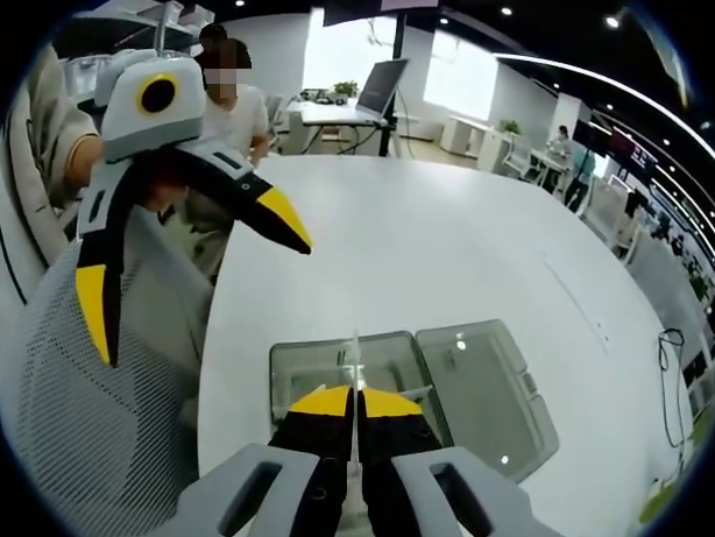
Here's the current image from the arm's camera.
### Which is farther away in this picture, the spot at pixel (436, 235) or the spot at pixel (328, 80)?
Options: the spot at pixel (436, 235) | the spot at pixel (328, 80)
the spot at pixel (328, 80)

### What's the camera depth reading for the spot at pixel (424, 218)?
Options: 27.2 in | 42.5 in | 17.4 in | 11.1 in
17.4 in

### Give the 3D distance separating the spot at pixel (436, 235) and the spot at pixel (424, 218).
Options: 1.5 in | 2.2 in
2.2 in

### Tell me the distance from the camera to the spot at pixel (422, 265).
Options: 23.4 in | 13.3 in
13.3 in

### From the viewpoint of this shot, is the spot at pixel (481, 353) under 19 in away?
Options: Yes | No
Yes

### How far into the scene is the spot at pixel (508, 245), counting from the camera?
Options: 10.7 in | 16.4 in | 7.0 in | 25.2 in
16.4 in

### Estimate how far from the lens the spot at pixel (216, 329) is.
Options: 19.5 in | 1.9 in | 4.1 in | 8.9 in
8.9 in

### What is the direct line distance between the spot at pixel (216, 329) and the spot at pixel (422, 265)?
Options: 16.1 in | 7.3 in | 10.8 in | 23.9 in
10.8 in

